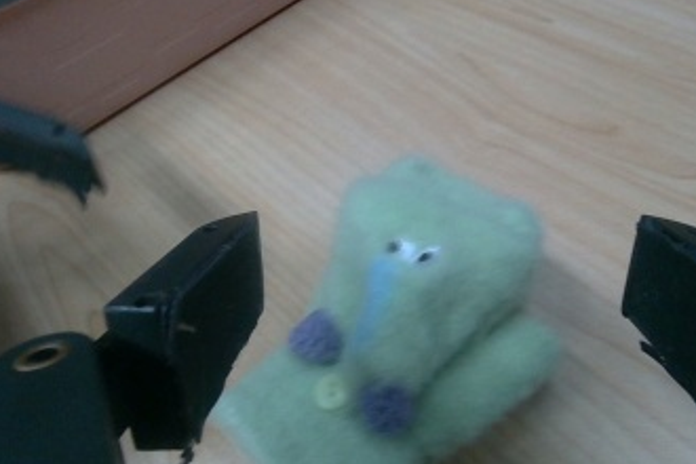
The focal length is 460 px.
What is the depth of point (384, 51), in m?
0.272
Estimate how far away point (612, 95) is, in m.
0.237
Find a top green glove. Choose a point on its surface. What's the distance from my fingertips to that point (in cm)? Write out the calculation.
Where the fingertips would meet: pixel (434, 245), depth ≈ 11.2 cm
Top green glove: pixel (416, 315), depth ≈ 12.4 cm
Ahead = object depth - fingertip depth = 12.4 - 11.2 = 1.2 cm
Right of the fingertips ≈ -0.4 cm
Down from the fingertips ≈ 2.0 cm
Total distance = √(ahead² + right² + down²) = √(1.2² + (-0.4)² + 2.0²) = 2.4 cm
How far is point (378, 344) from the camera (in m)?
0.122
